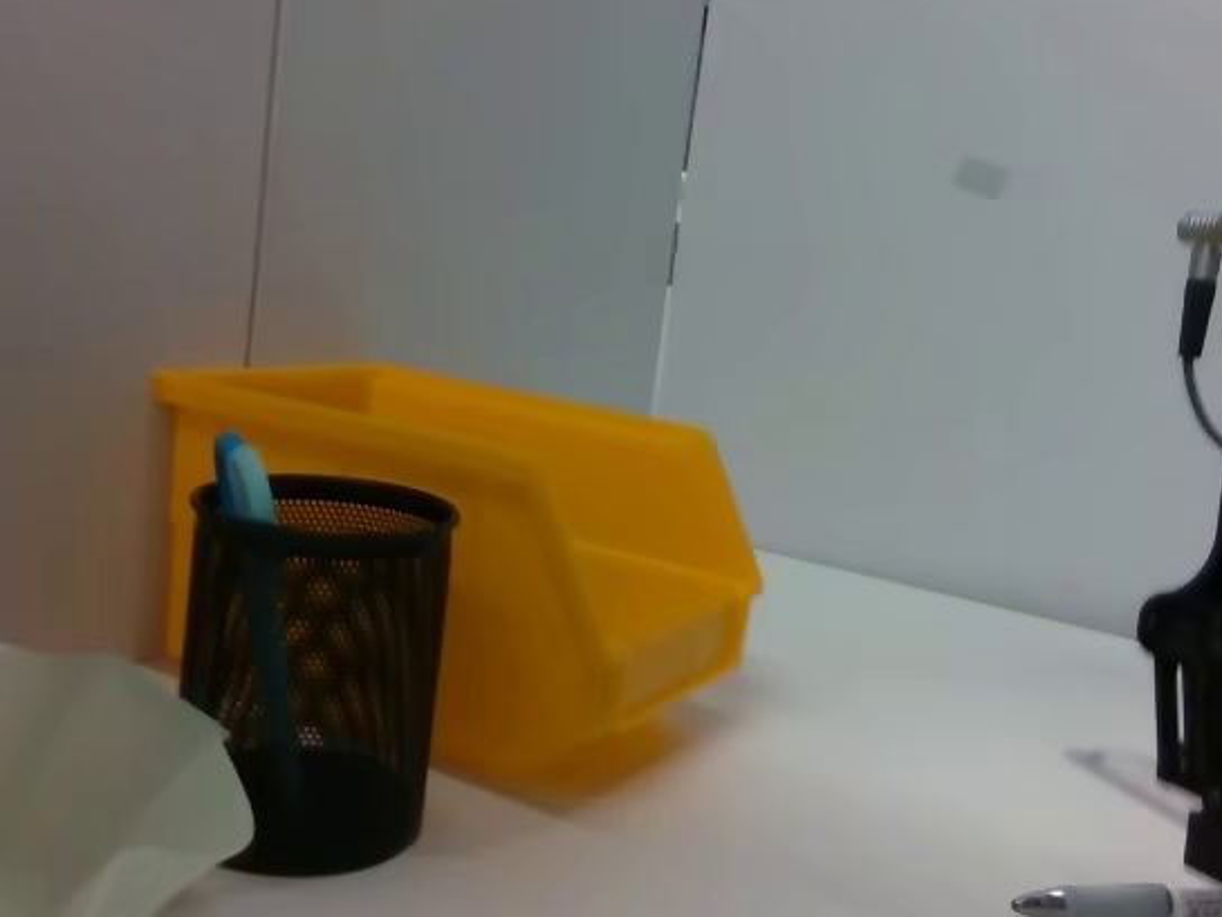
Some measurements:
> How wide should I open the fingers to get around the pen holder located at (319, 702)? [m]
About 0.079 meters
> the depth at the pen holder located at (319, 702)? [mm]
About 410 millimeters
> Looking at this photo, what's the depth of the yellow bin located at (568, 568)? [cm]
About 46.5 centimeters
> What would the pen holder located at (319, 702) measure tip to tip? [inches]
About 5.1 inches
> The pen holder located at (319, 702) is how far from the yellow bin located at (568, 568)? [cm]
About 9.6 centimeters
